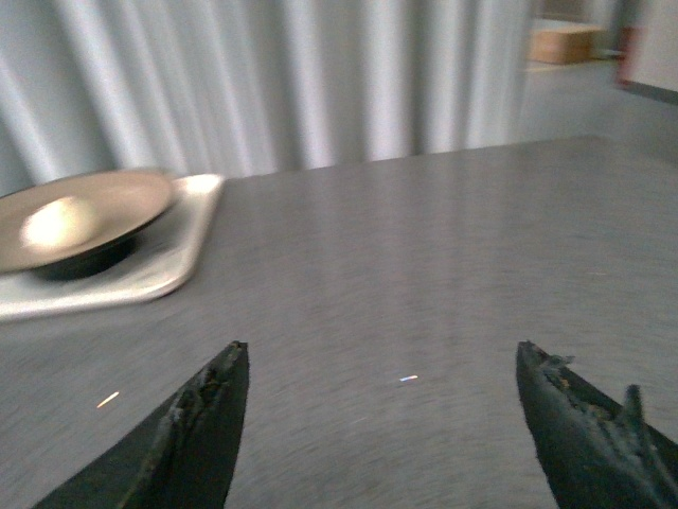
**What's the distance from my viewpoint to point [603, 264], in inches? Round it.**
Depth: 15 inches.

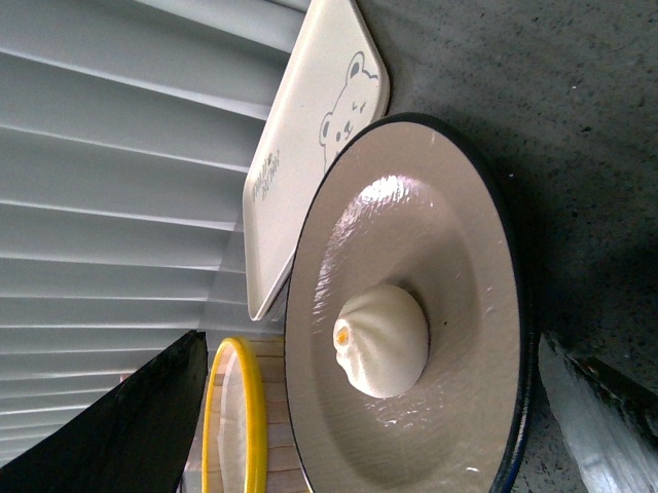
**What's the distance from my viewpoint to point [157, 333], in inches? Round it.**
Depth: 45 inches.

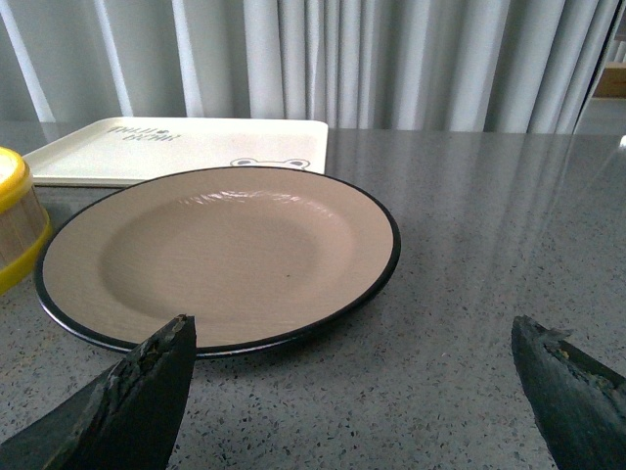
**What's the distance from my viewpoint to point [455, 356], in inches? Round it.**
Depth: 9 inches.

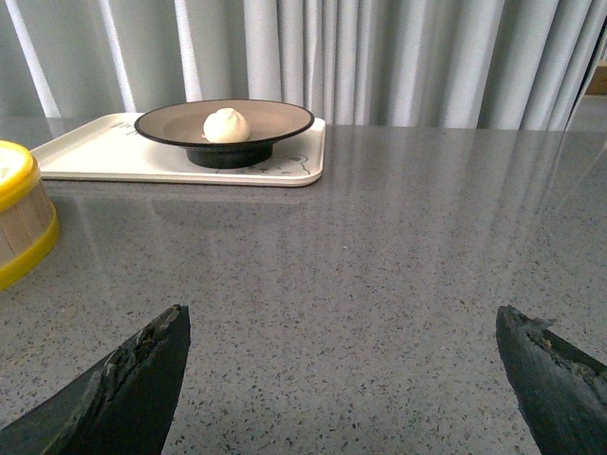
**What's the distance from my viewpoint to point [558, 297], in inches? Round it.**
Depth: 10 inches.

